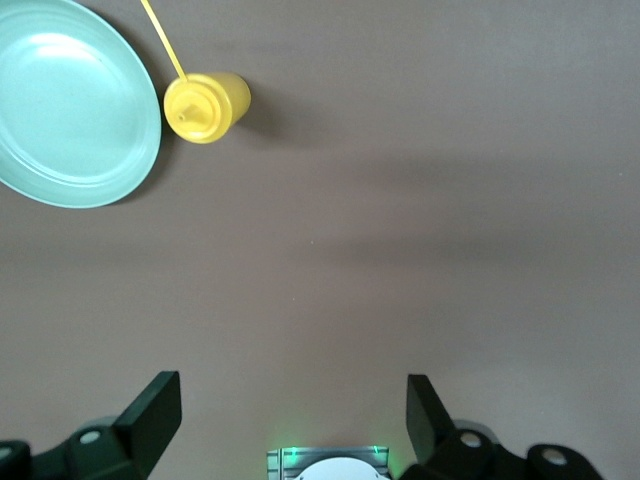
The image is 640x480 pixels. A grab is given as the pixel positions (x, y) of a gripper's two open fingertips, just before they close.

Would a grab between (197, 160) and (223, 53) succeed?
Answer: Yes

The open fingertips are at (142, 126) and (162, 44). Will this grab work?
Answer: No

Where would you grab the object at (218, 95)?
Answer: [[177, 49], [223, 151]]

